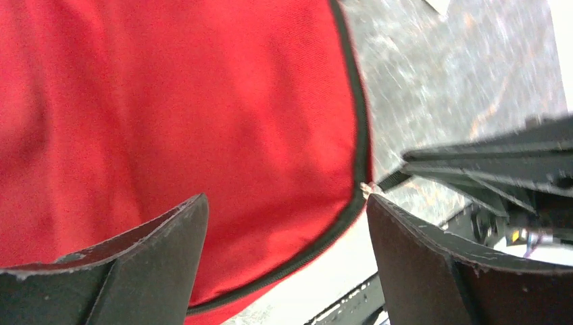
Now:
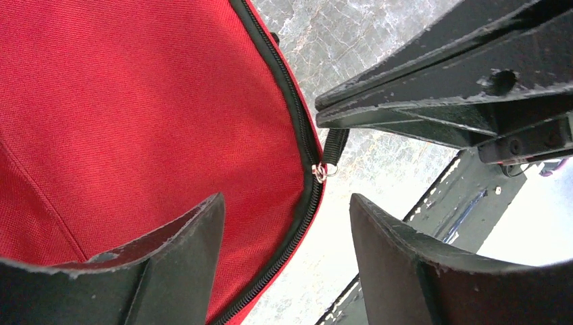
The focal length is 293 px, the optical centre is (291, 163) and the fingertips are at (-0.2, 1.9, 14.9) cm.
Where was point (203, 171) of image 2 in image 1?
[265, 163]
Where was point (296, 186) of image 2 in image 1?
[345, 195]
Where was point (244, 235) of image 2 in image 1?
[288, 224]
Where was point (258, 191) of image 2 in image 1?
[308, 191]
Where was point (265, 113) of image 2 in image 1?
[338, 130]
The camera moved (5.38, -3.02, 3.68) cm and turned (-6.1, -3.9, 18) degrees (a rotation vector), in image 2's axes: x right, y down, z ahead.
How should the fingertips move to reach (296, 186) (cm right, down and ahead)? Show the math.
In image 1: (345, 195)
Lens distortion: small
Without the rotation = (345, 195) rotated by (6.1, 3.9, -18) degrees = (368, 143)
Parallax in x = 368 − 296 = 72 px
Pixels from centre = 368 − 291 = 77 px
Depth = (focal length × move right − pixels from centre × move ahead) ÷ parallax = (293 × 5.38 − 77 × 3.68) ÷ 72 = (1576.34 − 283.36) ÷ 72 = 1292.98 ÷ 72 = 18.0 cm
Right of the camera = (x − centre x) × depth ÷ focal length = (296 − 291) × 18.0 ÷ 293 = 0.3 cm
Down from the camera = (y − centre y) × depth ÷ focal length = (186 − 163) × 18.0 ÷ 293 = 1.4 cm
From the fingertips = (right, down, depth) − fingertips = (0.3, 1.4, 18.0) − (-0.2, 1.9, 14.9) = (0.5, -0.5, 3.1) cm
If I closed now, would that point be between the fingertips? no
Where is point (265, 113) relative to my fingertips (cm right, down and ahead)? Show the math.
In image 1: (338, 130)
Lens distortion: small
Without the rotation = (338, 130) rotated by (6.1, 3.9, -18) degrees = (342, 81)
Parallax in x = 342 − 265 = 77 px
Pixels from centre = 342 − 291 = 51 px
Depth = (focal length × move right − pixels from centre × move ahead) ÷ parallax = (293 × 5.38 − 51 × 3.68) ÷ 77 = (1576.34 − 187.68) ÷ 77 = 1388.66 ÷ 77 = 18.0 cm
Right of the camera = (x − centre x) × depth ÷ focal length = (265 − 291) × 18.0 ÷ 293 = -1.6 cm
Down from the camera = (y − centre y) × depth ÷ focal length = (113 − 163) × 18.0 ÷ 293 = -3.1 cm
From the fingertips = (right, down, depth) − fingertips = (-1.6, -3.1, 18.0) − (-0.2, 1.9, 14.9) = (-1.4, -5.0, 3.1) cm
If I closed now, would that point be between the fingertips? no
